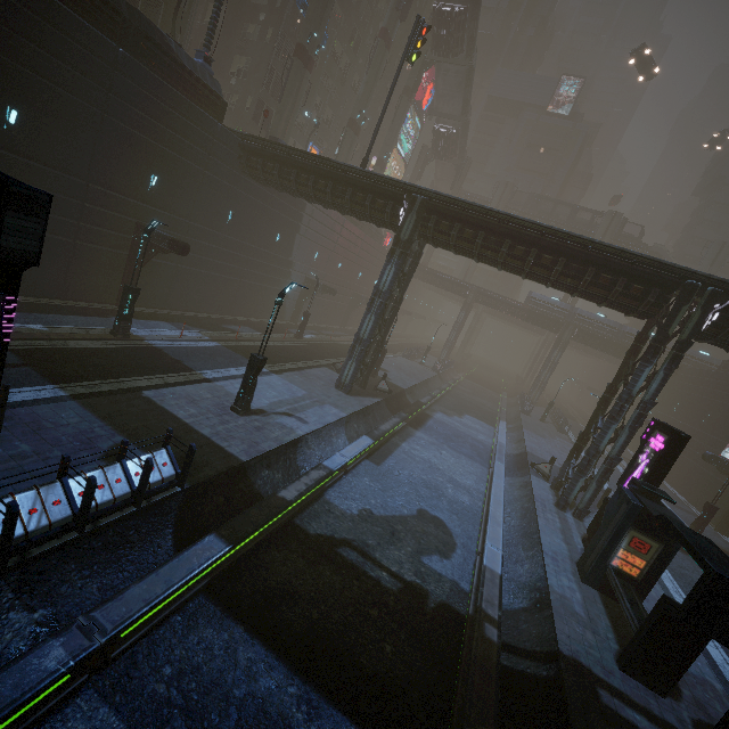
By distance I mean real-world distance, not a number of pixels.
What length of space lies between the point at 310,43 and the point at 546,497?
1498 inches

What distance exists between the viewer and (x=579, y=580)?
42.1ft

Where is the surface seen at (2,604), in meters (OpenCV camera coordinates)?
(-6.01, 3.99, 6.06)

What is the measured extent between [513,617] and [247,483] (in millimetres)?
9131

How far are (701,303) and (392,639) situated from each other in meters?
18.2

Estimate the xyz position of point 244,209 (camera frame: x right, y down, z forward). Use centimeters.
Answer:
(-870, -1125, 2638)

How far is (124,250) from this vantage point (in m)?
20.1

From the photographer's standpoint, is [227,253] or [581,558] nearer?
[581,558]

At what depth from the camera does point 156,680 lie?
6.43 meters

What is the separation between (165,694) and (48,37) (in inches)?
858

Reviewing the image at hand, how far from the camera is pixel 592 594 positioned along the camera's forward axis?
40.5 feet

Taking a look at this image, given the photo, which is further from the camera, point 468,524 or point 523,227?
point 523,227

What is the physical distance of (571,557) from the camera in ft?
46.4

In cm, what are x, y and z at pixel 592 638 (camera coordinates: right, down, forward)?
(643, 771, 1026)

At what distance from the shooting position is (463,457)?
23234 millimetres

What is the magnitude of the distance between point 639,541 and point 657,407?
43.1m

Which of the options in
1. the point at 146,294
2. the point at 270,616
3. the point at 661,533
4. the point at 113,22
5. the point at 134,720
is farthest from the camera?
the point at 146,294

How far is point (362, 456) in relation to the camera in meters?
17.3

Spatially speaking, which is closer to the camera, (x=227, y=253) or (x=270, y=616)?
(x=270, y=616)

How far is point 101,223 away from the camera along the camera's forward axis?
18531 mm

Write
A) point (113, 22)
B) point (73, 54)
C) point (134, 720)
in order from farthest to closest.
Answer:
point (113, 22), point (73, 54), point (134, 720)

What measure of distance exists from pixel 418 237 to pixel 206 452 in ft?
53.6

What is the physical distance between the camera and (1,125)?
1420cm
